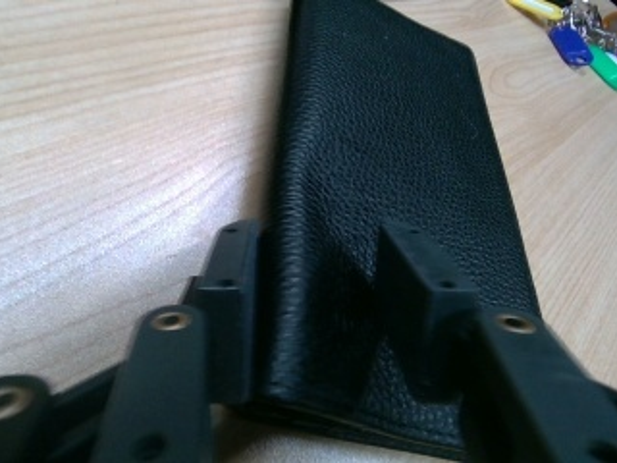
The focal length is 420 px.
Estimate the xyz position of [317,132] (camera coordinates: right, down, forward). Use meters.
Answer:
(0.003, -0.032, 0.136)

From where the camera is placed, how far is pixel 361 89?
0.547 feet

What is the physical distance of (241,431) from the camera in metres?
0.088

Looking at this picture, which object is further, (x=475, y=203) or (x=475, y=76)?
(x=475, y=76)

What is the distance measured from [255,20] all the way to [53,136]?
0.107m

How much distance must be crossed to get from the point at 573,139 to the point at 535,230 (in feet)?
0.346

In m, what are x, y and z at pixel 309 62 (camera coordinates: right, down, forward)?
(0.000, -0.065, 0.161)

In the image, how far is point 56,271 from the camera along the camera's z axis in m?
0.094

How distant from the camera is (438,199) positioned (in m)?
0.152

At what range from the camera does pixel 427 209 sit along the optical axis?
144 millimetres

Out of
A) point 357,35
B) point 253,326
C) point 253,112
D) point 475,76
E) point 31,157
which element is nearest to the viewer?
point 253,326

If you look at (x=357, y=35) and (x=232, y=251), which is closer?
(x=232, y=251)

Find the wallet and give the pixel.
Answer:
(390, 174)

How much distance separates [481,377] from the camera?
0.207 ft

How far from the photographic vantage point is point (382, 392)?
0.092 metres

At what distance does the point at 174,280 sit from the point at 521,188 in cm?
17.1

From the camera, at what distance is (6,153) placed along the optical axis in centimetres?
10.2
